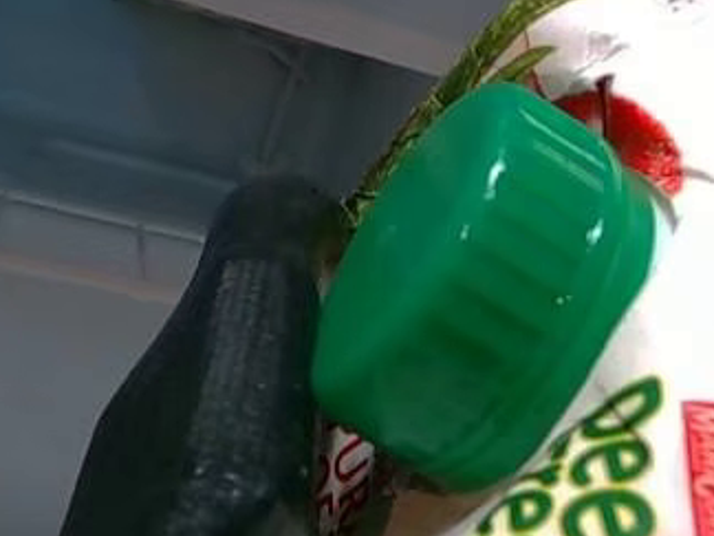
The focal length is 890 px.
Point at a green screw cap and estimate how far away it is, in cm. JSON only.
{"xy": [499, 259], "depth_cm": 5.9}
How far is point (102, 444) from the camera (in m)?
0.063
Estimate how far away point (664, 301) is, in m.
0.063
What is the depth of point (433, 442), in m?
0.062
